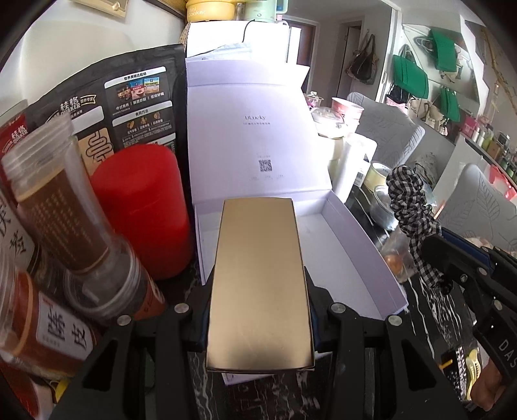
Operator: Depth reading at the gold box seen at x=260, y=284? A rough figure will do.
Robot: 88 mm.
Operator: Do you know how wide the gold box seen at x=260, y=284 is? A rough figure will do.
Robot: 43 mm.
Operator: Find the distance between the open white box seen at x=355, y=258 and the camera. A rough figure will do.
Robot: 271 mm.
